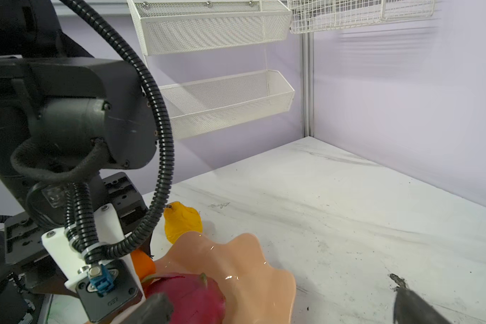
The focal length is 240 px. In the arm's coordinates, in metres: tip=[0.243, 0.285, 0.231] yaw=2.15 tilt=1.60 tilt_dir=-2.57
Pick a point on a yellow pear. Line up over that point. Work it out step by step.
Yellow pear: at (182, 221)
Spot straight below the gripper: below the picture
Error right in the picture ≈ -0.172 m
Error up in the picture ≈ 0.278 m
Picture right, in the arm's axes = (cos(yaw), sin(yaw)) = (cos(2.15), sin(2.15)) = (-0.547, 0.837)
Picture up, in the arm's axes = (-sin(yaw), cos(yaw)) = (-0.837, -0.547)
Move = error right × picture right + error up × picture up = -0.172 × (-0.547, 0.837) + 0.278 × (-0.837, -0.547) = (-0.139, -0.296) m
New position = tip + move = (0.243, 0.285) + (-0.139, -0.296) = (0.104, -0.011) m
Distance to move = √((-0.139)² + (-0.296)²) = 0.327 m
Lined up before the move (within 0.02 m)? 0.327 ≥ 0.02, so no
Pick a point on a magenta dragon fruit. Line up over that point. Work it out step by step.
Magenta dragon fruit: at (196, 312)
Spot straight below the gripper: below the picture
Error right in the picture ≈ -0.087 m
Error up in the picture ≈ 0.094 m
Picture right, in the arm's axes = (cos(yaw), sin(yaw)) = (cos(2.15), sin(2.15)) = (-0.547, 0.837)
Picture up, in the arm's axes = (-sin(yaw), cos(yaw)) = (-0.837, -0.547)
Move = error right × picture right + error up × picture up = -0.087 × (-0.547, 0.837) + 0.094 × (-0.837, -0.547) = (-0.031, -0.124) m
New position = tip + move = (0.243, 0.285) + (-0.031, -0.124) = (0.212, 0.161) m
Distance to move = √((-0.031)² + (-0.124)²) = 0.128 m
Lined up before the move (within 0.02 m)? 0.128 ≥ 0.02, so no
